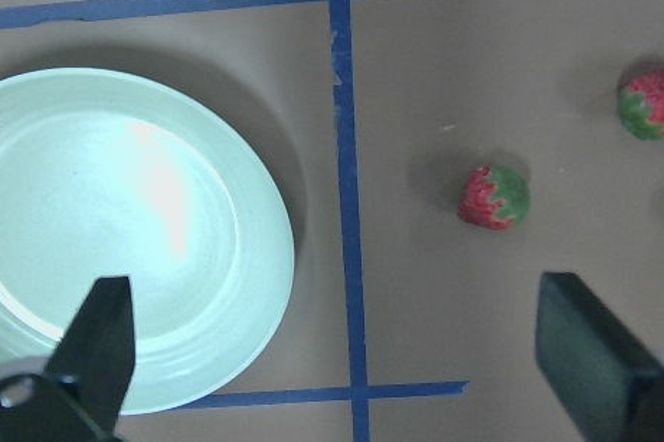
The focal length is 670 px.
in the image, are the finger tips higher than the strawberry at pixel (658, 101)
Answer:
No.
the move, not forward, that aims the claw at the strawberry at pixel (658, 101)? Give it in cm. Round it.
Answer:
Depth aside, aligning with the strawberry at pixel (658, 101) needs a move of 15 centimetres to the right and 2 centimetres up.
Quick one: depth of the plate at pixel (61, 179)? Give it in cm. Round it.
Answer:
In this image, the depth of the plate at pixel (61, 179) is roughly 34 centimetres.
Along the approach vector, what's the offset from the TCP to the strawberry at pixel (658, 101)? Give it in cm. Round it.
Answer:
The remaining forward travel before the fingers are even with the strawberry at pixel (658, 101) is 15 centimetres.
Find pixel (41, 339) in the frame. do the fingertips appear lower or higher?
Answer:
In the frame, the fingertips appear higher than pixel (41, 339).
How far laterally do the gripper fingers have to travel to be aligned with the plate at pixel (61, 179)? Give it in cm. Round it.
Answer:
The off-center distance of the plate at pixel (61, 179) from the gripper centerline is 13 centimetres to the left.
